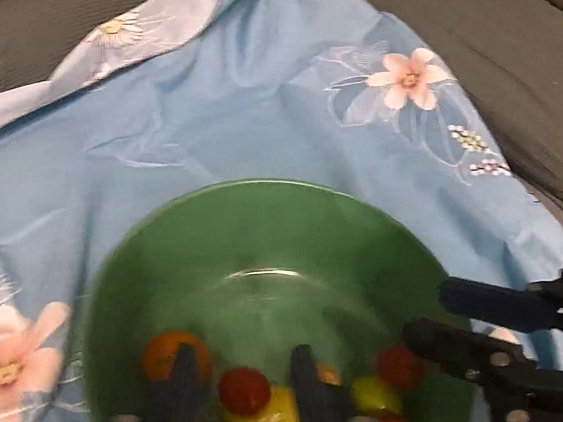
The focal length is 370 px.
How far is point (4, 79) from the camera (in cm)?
34.3
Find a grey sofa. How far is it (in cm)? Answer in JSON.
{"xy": [518, 52], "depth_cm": 39.0}
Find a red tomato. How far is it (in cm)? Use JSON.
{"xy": [244, 390], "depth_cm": 18.3}
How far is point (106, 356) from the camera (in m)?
0.170
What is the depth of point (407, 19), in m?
0.440
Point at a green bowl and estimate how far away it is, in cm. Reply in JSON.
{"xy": [266, 187], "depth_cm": 22.6}
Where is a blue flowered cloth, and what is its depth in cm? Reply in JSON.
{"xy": [129, 142], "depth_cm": 33.9}
